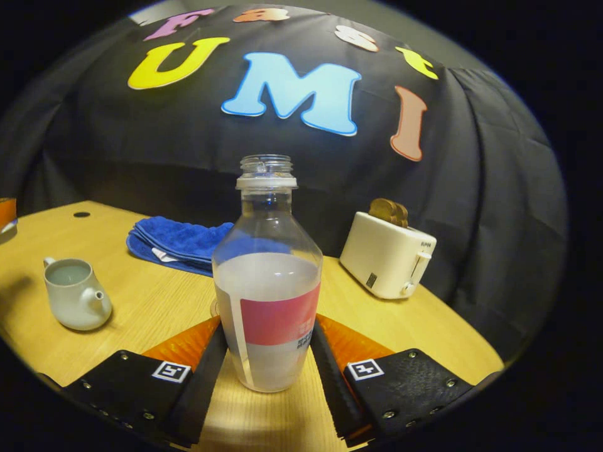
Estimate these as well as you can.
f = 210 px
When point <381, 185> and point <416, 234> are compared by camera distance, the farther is point <381, 185>.
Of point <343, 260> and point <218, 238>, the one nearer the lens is point <218, 238>.
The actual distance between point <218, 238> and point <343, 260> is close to 12.6 inches.
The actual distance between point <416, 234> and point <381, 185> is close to 9.7 inches.
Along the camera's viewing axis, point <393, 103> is 19.3 inches out.
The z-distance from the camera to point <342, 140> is 19.7 inches.
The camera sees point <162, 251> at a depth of 11.9 inches.
